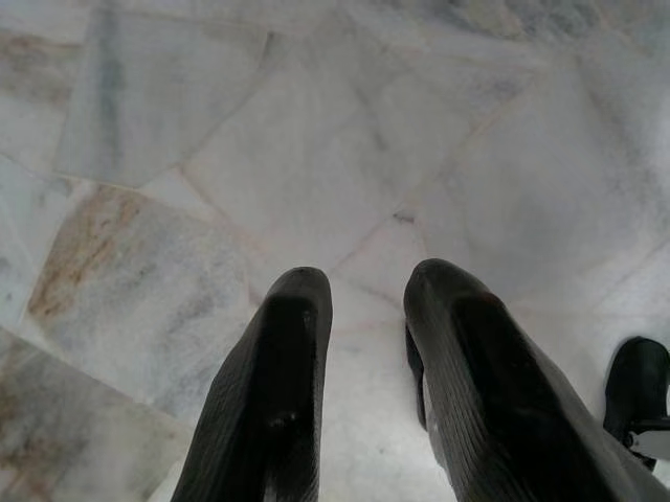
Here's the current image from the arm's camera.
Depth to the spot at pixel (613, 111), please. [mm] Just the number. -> 651
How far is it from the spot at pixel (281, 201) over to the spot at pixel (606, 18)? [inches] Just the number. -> 23.2
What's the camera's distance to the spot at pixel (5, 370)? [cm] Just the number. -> 75.9
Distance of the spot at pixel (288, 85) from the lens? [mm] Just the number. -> 718
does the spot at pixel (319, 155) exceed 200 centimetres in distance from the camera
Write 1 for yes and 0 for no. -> 0
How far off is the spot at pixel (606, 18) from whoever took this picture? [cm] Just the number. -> 66.4
